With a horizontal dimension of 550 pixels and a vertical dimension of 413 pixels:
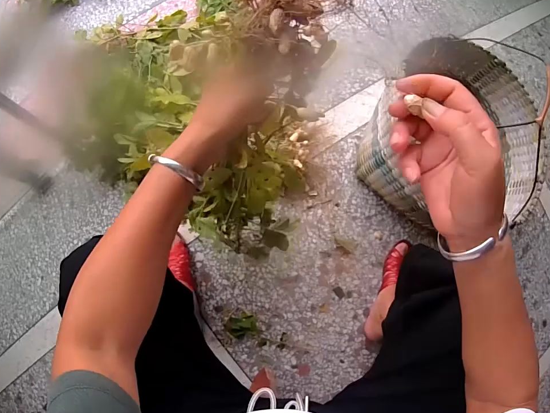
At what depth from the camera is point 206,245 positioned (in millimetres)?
746

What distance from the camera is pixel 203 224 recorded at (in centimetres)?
49.7

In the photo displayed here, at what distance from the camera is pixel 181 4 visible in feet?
2.656

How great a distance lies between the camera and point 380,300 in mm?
704

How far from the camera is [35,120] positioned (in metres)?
0.703

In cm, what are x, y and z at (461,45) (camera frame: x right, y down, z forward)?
(36.3, -32.8, 57.3)

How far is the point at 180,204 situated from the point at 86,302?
117 millimetres

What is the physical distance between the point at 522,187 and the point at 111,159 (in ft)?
2.988

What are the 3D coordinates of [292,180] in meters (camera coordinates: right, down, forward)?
(0.023, -0.034, 0.459)

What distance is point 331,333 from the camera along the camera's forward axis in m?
0.743

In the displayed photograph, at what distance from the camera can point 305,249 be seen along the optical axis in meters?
0.762

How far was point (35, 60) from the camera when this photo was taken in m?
0.747

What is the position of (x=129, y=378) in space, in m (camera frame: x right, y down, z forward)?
(-0.122, 0.138, 0.246)

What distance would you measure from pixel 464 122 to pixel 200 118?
0.712ft

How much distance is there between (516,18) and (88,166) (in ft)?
4.833

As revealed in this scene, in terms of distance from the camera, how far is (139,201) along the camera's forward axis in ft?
0.897
